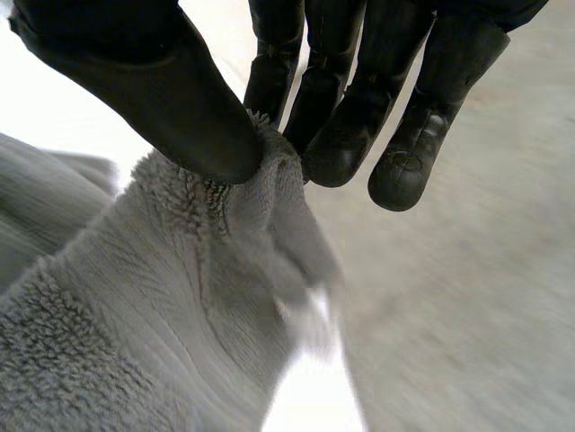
Guess how far the spot at (529, 91) is from the lens.
(a) 28 centimeters
(b) 59 centimeters
-> (b) 59 centimeters
What's the camera's distance to the spot at (405, 274)?
(a) 60 centimeters
(b) 19 centimeters
(c) 10 centimeters
(d) 34 centimeters
-> (a) 60 centimeters
Is the spot at (95, 105) more in the foreground than the spot at (517, 157)?
(a) Yes
(b) No
-> (a) Yes
Can you tell me which is farther away, the spot at (351, 280) or the spot at (490, 278)?
(a) the spot at (490, 278)
(b) the spot at (351, 280)
-> (b) the spot at (351, 280)
Could you work out the distance between the spot at (490, 278) and the spot at (478, 391)?
(a) 12 centimeters
(b) 16 centimeters
-> (b) 16 centimeters
